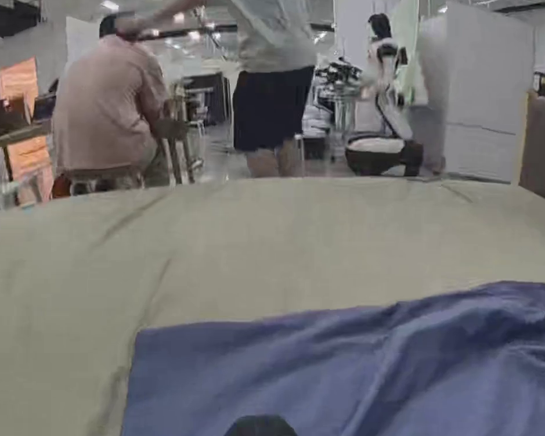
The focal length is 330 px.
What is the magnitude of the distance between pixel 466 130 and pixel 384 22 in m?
1.235

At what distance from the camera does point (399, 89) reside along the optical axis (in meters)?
2.808

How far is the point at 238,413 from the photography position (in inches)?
9.18

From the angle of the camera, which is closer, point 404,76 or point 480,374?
point 480,374

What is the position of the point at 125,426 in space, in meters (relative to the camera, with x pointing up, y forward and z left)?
(-0.165, 0.212, 0.120)

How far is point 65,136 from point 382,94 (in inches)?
101.52

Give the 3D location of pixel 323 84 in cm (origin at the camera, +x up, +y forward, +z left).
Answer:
(150.0, 352.2, -56.7)

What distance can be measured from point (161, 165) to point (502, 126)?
3.078 m

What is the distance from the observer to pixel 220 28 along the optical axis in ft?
23.167

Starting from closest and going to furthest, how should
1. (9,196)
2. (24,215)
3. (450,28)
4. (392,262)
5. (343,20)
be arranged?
(392,262), (24,215), (9,196), (450,28), (343,20)

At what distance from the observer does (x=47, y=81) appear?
5.364 m

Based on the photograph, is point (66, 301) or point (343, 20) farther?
point (343, 20)

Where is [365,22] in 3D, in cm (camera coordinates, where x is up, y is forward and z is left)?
(340.5, 502.3, -158.5)

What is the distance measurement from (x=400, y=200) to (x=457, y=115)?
8.599 feet

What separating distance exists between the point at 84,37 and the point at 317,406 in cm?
767.6

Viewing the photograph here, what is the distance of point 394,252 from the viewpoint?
20.18 inches

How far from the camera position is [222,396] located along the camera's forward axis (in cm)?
25.0

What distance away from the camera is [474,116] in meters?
2.737

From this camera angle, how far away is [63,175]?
1.236m

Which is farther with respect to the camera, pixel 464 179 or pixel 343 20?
pixel 343 20

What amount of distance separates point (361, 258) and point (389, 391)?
0.259 meters

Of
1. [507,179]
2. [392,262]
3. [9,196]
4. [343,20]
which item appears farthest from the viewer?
[343,20]

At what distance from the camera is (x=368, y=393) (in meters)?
0.251
